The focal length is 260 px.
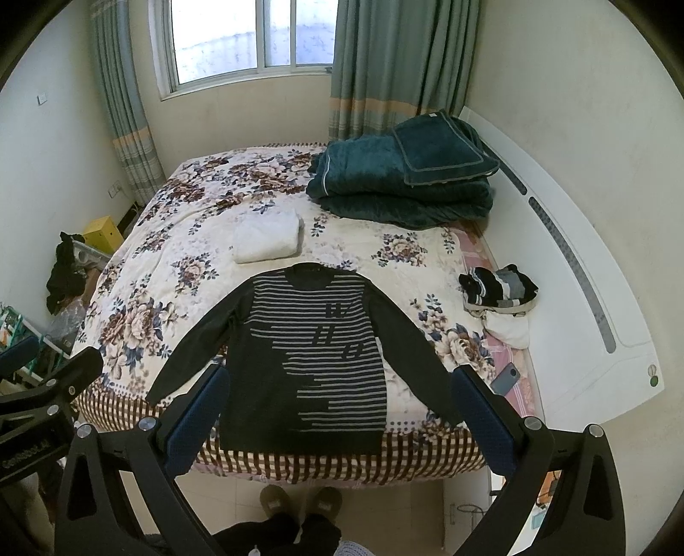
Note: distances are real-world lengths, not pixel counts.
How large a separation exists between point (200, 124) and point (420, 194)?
65.43 inches

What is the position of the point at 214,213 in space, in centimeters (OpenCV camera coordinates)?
(-58.9, -34.6, 108.7)

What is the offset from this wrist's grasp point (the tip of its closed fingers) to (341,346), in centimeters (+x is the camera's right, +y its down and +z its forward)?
(-0.2, 13.1, 62.3)

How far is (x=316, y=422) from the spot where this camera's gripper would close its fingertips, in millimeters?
581

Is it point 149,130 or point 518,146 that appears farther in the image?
point 149,130

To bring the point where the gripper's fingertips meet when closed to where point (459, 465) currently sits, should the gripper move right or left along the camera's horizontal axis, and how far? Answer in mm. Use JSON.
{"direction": "right", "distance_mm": 330}

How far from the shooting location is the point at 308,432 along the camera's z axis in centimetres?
59.8

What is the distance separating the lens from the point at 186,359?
2.214ft

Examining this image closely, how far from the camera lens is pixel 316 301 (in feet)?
2.765

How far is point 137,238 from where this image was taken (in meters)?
0.986

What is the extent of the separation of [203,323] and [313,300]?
36.8cm

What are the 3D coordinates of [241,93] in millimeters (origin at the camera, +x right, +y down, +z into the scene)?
(-677, -1313, 1332)

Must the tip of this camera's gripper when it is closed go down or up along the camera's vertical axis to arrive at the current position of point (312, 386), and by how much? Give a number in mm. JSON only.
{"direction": "down", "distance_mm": 229}

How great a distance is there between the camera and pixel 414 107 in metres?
1.370

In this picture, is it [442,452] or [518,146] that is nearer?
[442,452]

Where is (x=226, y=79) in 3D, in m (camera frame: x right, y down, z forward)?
(-0.812, -1.461, 1.289)

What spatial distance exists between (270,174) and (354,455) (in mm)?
1295

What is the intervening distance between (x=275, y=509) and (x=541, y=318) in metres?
1.201

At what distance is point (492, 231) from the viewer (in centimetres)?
106.2

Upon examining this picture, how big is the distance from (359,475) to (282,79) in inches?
79.71

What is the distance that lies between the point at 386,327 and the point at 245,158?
4.234 ft

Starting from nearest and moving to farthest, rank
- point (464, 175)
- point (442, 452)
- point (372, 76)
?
point (442, 452) < point (464, 175) < point (372, 76)

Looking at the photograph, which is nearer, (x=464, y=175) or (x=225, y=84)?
(x=464, y=175)

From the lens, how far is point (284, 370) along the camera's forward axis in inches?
27.56

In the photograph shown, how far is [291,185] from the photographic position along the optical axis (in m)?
1.210

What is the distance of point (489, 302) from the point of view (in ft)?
2.624

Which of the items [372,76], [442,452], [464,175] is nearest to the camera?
[442,452]
